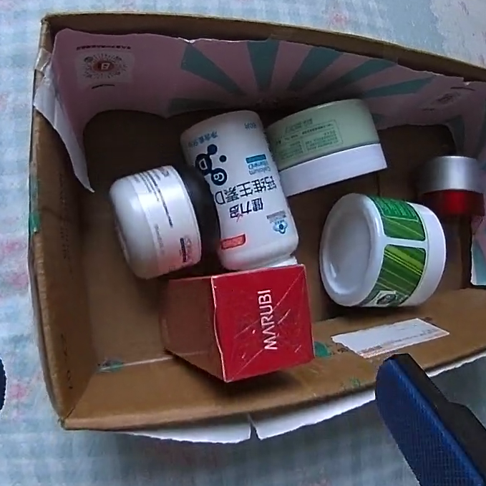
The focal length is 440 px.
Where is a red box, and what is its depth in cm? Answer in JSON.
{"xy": [245, 323], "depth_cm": 16.0}
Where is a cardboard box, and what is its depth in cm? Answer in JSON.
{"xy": [110, 371], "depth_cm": 22.3}
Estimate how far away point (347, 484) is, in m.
0.268
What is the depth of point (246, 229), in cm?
22.9
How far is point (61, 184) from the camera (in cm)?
19.2
